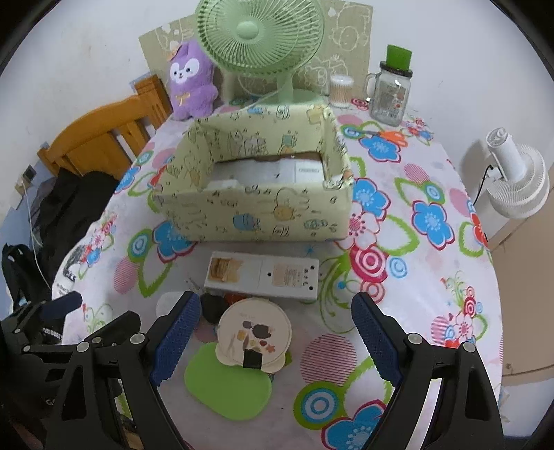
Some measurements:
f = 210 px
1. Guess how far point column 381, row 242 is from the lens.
Roughly 24.4 centimetres
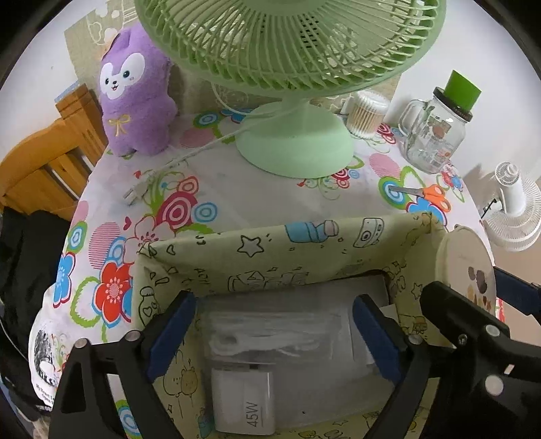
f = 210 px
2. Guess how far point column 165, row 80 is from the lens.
Roughly 20.0 centimetres
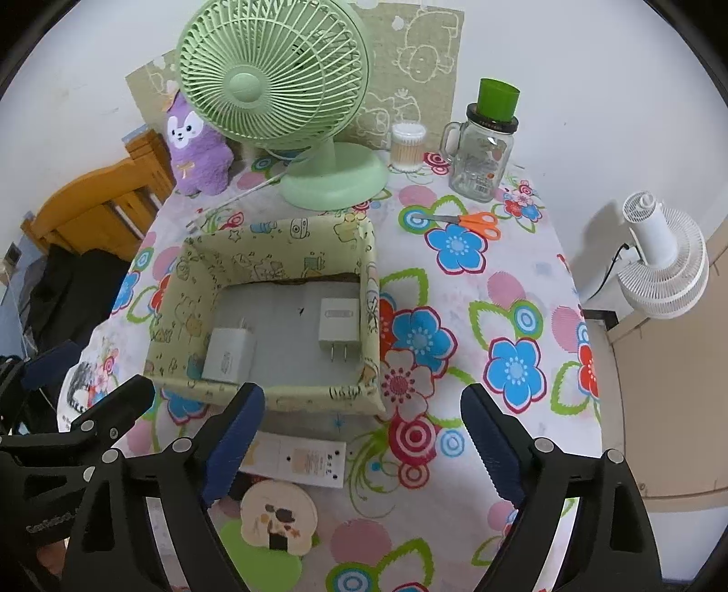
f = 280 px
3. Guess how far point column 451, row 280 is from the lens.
Roughly 31.9 centimetres
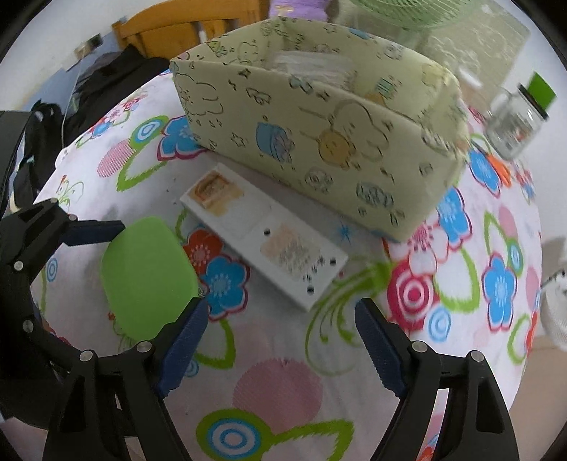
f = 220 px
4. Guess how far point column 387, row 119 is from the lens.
Roughly 8.0 centimetres
